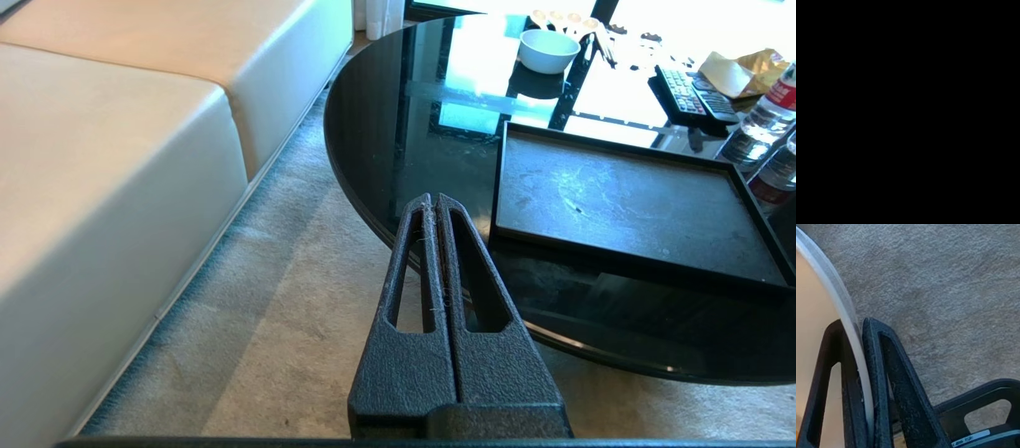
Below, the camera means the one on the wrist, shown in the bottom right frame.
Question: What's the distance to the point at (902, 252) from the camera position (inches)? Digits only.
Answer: 31.6

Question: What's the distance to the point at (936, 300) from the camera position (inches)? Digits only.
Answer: 32.5

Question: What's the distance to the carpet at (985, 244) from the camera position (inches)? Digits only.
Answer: 31.7

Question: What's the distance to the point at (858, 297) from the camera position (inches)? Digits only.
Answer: 31.1

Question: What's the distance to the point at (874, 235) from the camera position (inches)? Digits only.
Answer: 31.1

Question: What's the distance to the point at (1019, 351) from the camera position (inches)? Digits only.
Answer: 33.5

